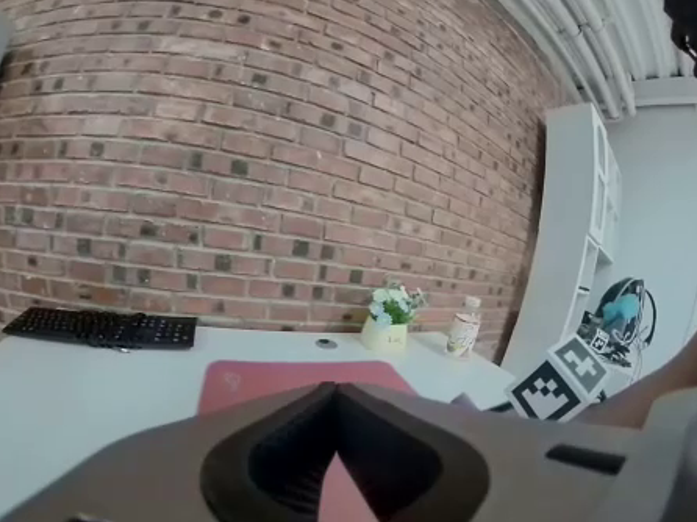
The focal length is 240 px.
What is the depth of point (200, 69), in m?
0.422
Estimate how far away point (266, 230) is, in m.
0.573
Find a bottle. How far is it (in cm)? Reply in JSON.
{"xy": [464, 328], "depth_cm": 58.2}
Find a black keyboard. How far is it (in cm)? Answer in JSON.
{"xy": [147, 332], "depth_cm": 40.8}
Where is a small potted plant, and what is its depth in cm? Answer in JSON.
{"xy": [394, 307], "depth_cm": 57.5}
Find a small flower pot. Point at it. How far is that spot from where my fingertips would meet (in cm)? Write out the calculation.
Where the fingertips would meet: at (349, 378), depth: about 11.0 cm
Small flower pot: at (377, 338), depth: about 59.7 cm
Forward = object depth - fingertip depth = 59.7 - 11.0 = 48.7 cm
Right of the fingertips: about 10.7 cm
Down from the fingertips: about 12.5 cm
Total distance = sqrt(forward^2 + right^2 + down^2) = sqrt(48.7^2 + 10.7^2 + 12.5^2) = 51.4 cm
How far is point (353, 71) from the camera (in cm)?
55.5
